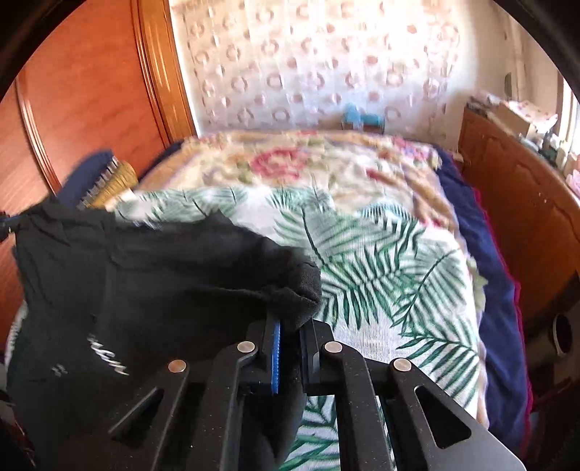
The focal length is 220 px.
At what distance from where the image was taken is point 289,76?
1.365m

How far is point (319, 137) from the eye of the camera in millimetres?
994

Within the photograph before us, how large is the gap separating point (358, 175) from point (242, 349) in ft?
2.538

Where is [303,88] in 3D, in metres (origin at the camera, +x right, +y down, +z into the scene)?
(0.123, -1.231, 1.425)

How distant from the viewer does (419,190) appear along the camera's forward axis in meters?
0.660

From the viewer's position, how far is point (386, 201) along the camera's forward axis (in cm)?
61.2

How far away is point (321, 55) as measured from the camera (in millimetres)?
1195

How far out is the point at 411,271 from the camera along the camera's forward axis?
0.517ft

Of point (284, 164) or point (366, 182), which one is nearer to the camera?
point (366, 182)

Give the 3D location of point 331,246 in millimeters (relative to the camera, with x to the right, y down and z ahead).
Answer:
(36, 0, 185)

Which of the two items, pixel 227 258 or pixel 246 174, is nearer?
pixel 227 258

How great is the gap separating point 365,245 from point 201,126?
86.63 inches

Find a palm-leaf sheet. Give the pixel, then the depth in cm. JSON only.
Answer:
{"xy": [381, 260], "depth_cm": 16.9}

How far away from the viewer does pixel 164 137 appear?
1007 mm

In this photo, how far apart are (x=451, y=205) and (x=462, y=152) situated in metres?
1.312

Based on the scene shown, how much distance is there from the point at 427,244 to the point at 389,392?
155 millimetres

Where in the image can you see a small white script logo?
[108,357]

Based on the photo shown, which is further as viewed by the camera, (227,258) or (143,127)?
(143,127)

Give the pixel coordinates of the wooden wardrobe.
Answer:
[90, 91]

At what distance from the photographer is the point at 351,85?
1.325m
